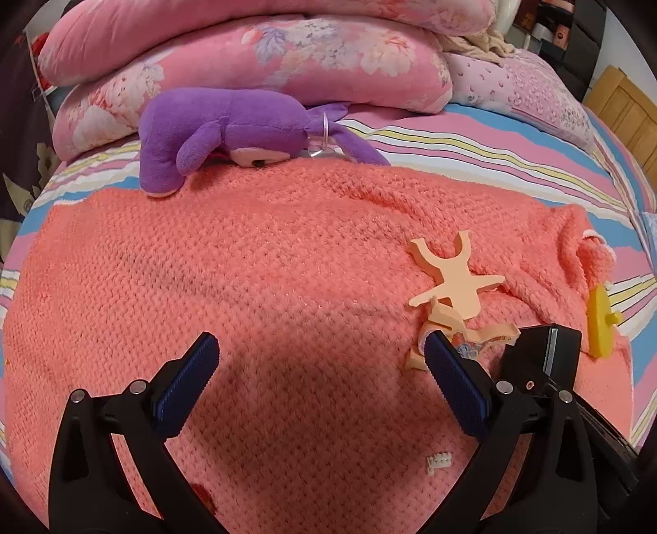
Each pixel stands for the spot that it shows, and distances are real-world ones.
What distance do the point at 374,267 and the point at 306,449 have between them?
5.08 inches

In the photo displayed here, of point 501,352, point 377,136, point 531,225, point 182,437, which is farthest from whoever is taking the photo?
point 377,136

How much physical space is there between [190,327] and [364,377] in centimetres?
12.2

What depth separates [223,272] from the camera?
0.167 metres

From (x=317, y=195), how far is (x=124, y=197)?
202 millimetres

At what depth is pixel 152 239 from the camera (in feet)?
0.571

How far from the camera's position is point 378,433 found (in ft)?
0.423

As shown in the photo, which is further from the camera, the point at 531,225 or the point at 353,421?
the point at 531,225

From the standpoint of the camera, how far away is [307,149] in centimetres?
22.8

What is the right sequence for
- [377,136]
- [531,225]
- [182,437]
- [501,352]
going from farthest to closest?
1. [377,136]
2. [531,225]
3. [501,352]
4. [182,437]

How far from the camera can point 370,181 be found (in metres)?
0.199

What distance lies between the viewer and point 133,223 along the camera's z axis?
7.09 inches

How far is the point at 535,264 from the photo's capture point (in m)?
0.172

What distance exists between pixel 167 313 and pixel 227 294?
2.09 inches

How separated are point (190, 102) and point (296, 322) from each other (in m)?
0.198

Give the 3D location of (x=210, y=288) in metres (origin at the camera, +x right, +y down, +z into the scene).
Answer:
(-0.080, 0.017, 0.165)

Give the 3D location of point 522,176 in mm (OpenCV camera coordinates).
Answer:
(286, -127, 268)

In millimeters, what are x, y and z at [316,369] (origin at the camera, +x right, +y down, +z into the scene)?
(-5, 65, 147)

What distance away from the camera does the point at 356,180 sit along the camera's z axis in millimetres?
202

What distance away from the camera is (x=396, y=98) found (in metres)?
0.275

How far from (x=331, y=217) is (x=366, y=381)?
11.9 centimetres

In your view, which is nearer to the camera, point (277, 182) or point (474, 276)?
point (474, 276)
